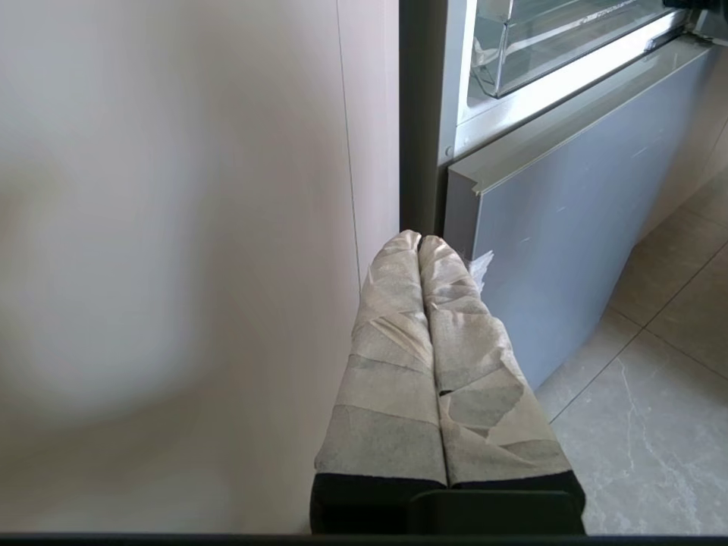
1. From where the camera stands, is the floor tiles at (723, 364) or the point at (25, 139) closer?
Should be the point at (25, 139).
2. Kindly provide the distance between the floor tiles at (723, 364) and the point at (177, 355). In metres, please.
Around 1.344 metres.
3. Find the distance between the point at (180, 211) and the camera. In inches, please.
Around 15.0 inches.
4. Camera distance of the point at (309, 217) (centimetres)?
The point at (309, 217) sits about 47.9 centimetres away.
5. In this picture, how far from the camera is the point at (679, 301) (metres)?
1.372 metres, roughly.
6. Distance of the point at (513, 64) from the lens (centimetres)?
Approximately 53.9 centimetres.
